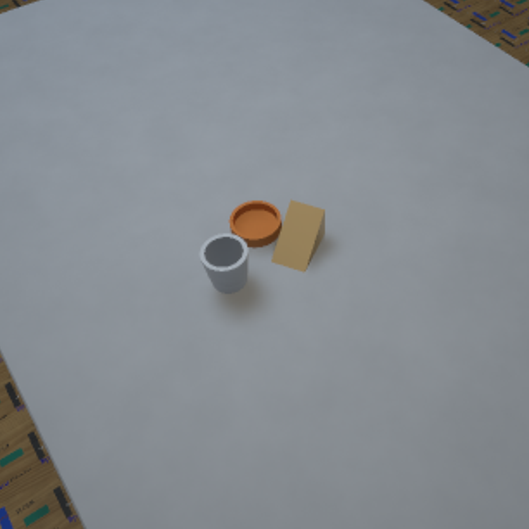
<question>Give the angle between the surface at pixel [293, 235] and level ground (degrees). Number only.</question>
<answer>34</answer>
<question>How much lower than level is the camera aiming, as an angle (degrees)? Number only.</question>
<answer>52</answer>
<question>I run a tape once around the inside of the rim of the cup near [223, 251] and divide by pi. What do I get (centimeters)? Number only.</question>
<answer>4.1</answer>
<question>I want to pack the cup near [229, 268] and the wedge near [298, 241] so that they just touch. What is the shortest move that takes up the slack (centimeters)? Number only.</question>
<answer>3.1</answer>
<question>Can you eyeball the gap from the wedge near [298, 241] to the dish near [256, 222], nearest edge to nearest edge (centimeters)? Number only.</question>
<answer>0.7</answer>
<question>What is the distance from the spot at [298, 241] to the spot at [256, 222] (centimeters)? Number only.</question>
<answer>6.6</answer>
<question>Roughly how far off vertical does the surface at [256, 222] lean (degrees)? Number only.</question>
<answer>90</answer>
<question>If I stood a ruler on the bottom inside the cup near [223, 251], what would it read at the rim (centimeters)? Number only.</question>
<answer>4.7</answer>
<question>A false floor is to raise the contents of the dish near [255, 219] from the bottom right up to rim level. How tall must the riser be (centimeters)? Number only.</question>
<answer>1.1</answer>
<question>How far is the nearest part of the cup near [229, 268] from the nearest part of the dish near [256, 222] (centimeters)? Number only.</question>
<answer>2.7</answer>
